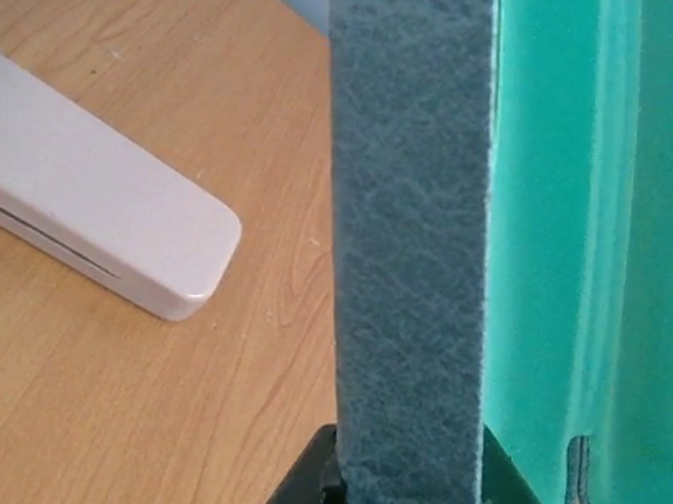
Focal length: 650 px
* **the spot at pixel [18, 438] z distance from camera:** 28 cm
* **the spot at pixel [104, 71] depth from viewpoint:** 42 cm
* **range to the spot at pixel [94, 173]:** 33 cm
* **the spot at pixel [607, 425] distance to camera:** 12 cm
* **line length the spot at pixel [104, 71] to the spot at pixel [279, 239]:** 15 cm
